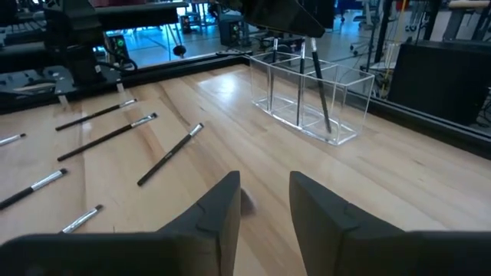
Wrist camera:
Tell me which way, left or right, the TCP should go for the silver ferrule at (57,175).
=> The side of the gripper that the silver ferrule at (57,175) is on is the left.
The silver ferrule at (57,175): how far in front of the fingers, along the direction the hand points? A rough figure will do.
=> The forward distance from the fingertips along the approach axis to the silver ferrule at (57,175) is 0.16 metres.
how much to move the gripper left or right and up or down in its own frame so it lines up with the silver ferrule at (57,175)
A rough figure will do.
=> The alignment correction needed for the silver ferrule at (57,175) in gripper coordinates is 0.23 metres to the left and 0.08 metres down.
